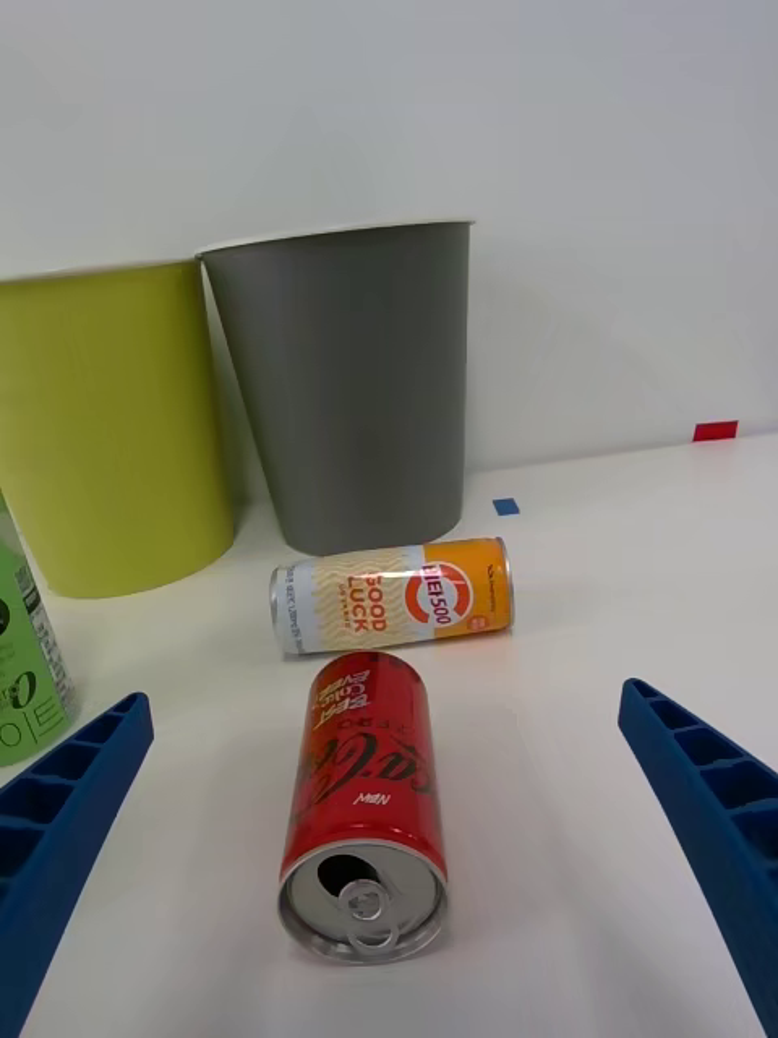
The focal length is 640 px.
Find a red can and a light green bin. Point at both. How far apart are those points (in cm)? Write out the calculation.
Red can: pixel (363, 800), depth ≈ 19.5 cm
Light green bin: pixel (111, 428), depth ≈ 43.1 cm
Gap across the image ≈ 23.4 cm
Depth gap = 43.1 - 19.5 = 23.6 cm
Total distance = √(gap across the image² + depth gap²) = √(23.4² + 23.6²) = 33.2 cm
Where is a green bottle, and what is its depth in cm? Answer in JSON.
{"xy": [25, 657], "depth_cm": 30.6}
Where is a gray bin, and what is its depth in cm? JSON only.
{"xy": [350, 381], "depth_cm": 43.1}
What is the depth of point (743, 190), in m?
0.553
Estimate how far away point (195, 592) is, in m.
0.470
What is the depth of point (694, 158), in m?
0.540
